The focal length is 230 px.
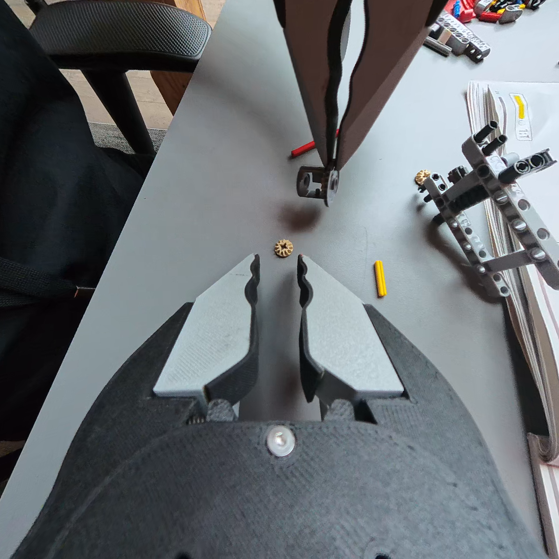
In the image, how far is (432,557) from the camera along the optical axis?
36 mm

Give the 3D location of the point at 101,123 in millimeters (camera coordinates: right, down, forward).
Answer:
(-909, -799, 1198)

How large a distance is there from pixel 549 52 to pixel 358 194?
0.214 m

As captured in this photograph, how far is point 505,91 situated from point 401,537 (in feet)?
0.927

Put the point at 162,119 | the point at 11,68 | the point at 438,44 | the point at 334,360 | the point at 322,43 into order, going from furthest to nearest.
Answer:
1. the point at 162,119
2. the point at 438,44
3. the point at 11,68
4. the point at 322,43
5. the point at 334,360

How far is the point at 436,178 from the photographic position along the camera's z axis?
15.3 cm

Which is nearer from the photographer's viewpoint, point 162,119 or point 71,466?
point 71,466

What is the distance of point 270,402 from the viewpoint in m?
0.138

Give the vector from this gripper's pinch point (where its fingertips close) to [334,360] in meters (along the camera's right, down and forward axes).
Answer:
(0.017, 0.039, -0.081)

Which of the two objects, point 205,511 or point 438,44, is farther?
point 438,44

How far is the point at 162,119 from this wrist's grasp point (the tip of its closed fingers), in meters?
1.391

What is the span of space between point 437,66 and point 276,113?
5.71 inches

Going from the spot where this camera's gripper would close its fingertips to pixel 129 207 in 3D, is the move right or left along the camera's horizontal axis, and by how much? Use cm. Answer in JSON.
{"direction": "left", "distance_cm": 15.6}

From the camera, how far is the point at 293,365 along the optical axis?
5.62 inches

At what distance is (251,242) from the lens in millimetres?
169

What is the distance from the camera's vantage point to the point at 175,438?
50 millimetres

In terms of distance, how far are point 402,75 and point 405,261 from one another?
9.9 centimetres

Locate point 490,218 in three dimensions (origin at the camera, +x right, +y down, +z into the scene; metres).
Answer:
(0.142, -0.041, 0.158)

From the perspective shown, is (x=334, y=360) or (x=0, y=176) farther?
(x=0, y=176)

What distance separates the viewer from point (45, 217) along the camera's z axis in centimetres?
17.1

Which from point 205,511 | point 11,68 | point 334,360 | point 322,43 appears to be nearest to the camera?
point 205,511

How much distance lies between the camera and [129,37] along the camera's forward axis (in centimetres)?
25.9

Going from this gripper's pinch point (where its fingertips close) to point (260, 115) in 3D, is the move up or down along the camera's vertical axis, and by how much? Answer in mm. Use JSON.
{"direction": "up", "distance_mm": 128}

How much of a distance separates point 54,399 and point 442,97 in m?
0.359

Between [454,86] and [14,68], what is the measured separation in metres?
0.334

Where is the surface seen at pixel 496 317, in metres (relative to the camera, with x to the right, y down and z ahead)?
(0.131, 0.023, 0.141)

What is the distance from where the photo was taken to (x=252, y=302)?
0.364 ft
